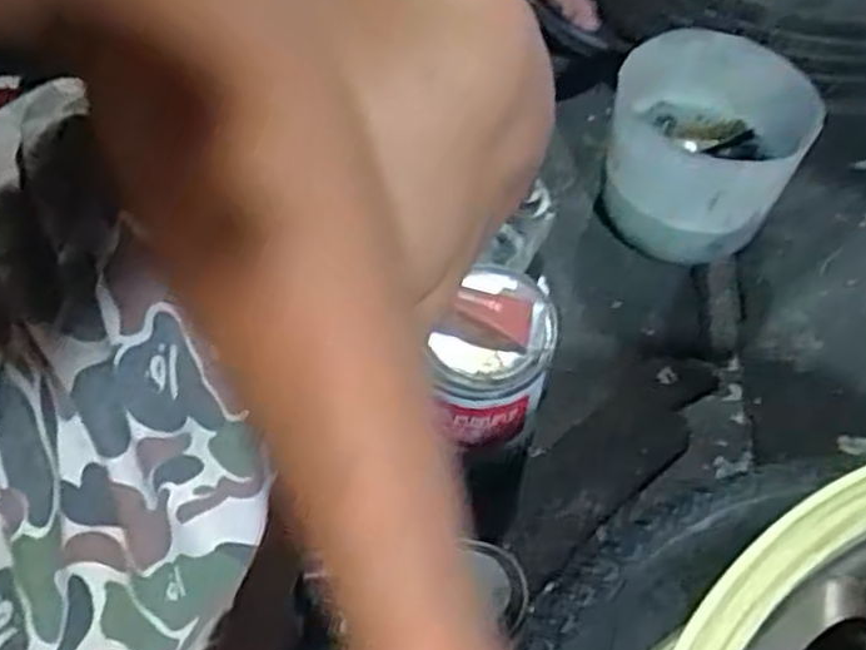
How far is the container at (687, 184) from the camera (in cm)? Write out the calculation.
Endpoints: (703, 28), (703, 263)
Real size: about 20.2 cm
Apparent size = 263 - 28 = 235 px
Focal length: about 910 px
Distance from the camera = focal length * real size / apparent size = 910 * 20.2 / 235 = 78.2 cm
